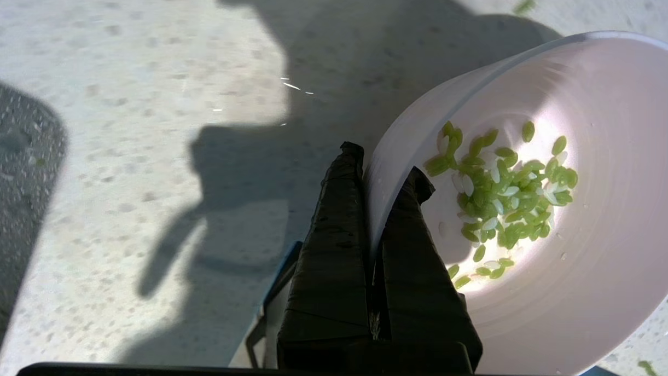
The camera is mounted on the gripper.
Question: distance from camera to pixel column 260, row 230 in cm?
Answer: 16.3 cm.

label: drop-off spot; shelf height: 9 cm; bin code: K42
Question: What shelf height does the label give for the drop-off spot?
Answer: 9 cm

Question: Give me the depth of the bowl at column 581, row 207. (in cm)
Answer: 16.3 cm.

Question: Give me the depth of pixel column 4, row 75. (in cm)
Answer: 12.7 cm.

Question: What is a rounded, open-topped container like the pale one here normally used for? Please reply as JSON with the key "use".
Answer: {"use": "holding food or other small items"}

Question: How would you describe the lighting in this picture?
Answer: Bright, with strong dark shadows

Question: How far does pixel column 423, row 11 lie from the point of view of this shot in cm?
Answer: 14.7 cm.

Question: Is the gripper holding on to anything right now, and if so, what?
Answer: Yes, its dark jaws are pinching the rim of a pale, whitish-pink bowl.

